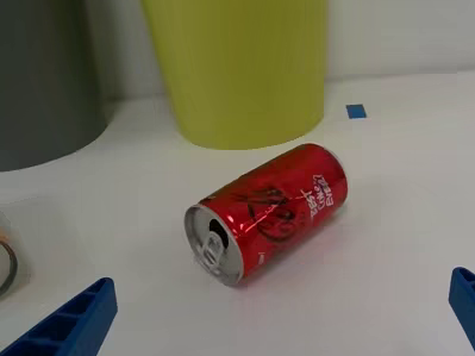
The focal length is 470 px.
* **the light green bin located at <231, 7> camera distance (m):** 0.376
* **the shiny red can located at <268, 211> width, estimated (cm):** 5.6
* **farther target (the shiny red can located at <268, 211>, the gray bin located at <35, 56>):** gray bin
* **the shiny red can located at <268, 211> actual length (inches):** 4.4
